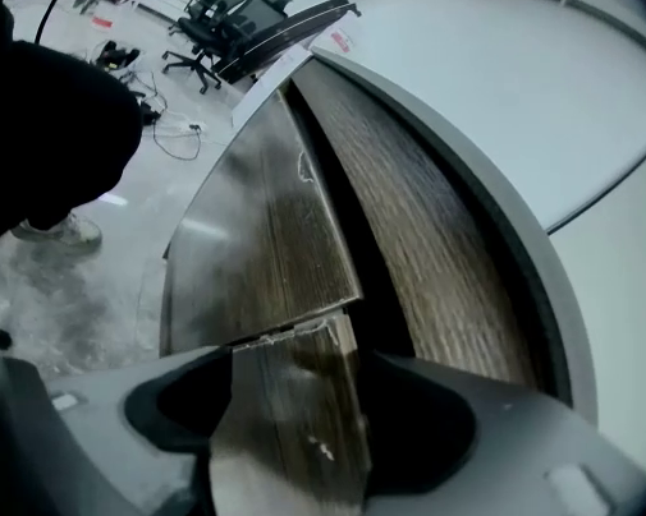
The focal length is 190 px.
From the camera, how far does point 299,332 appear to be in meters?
0.120

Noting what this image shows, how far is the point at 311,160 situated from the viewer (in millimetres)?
163

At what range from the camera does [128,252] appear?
462 mm

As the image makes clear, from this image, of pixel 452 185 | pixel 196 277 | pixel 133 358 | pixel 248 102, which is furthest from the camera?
pixel 248 102

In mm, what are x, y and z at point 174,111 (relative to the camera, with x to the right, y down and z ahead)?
(-920, -955, 828)

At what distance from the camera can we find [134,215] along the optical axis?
0.514 metres

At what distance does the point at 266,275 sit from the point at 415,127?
156mm

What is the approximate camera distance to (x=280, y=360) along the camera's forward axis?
11.1cm

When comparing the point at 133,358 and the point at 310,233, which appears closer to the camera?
the point at 310,233

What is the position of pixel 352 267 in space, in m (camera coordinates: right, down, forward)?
(0.018, 0.006, 0.119)

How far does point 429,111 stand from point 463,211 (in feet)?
0.205

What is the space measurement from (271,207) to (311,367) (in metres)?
0.144

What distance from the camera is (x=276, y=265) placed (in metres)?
0.157

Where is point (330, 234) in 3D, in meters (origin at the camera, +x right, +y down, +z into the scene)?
(0.005, -0.016, 0.131)

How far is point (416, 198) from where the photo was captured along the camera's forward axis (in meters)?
0.097

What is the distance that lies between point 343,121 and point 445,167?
0.098 metres

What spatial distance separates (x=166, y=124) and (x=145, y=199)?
0.602 meters

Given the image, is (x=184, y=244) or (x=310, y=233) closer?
(x=310, y=233)

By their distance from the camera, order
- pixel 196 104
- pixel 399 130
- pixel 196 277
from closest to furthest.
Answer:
pixel 399 130 < pixel 196 277 < pixel 196 104

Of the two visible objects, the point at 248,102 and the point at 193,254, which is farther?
the point at 248,102

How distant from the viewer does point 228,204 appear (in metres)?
0.253

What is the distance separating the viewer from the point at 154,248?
54.6 cm

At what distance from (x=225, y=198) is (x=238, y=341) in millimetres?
213
